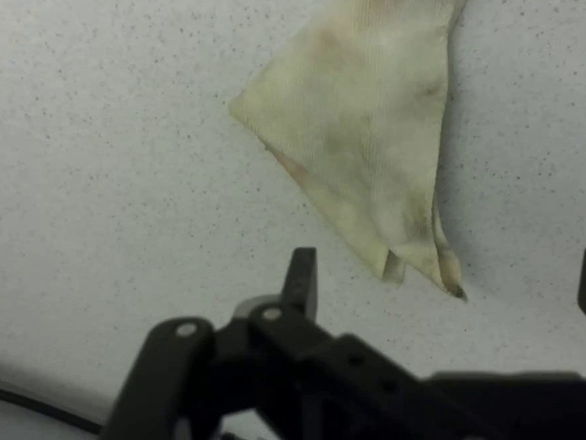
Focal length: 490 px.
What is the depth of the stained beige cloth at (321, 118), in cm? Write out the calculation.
True size: about 13.7 cm
Edges: (231, 112), (440, 126)
Apparent size = sqrt((440 - 231)^2 + (126 - 112)^2) = 209 px
Distance from the camera = focal length * true size / apparent size = 490 * 13.7 / 209 = 32.1 cm
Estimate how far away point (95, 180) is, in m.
0.375
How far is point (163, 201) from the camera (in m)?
0.379
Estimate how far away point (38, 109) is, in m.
0.350
